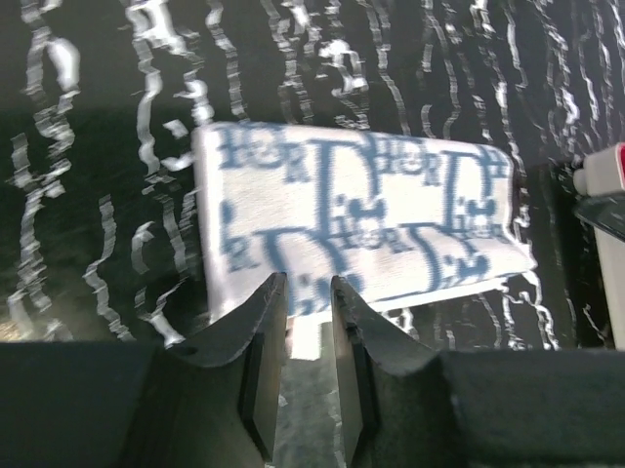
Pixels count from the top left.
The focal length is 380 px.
How far forward of the tool tip is the light blue towel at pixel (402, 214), along the tool axis in centimeters?

roughly 10.9 centimeters

Should the jaws be shifted right to match up with the light blue towel? Write 1 for yes and 0 for no.

1

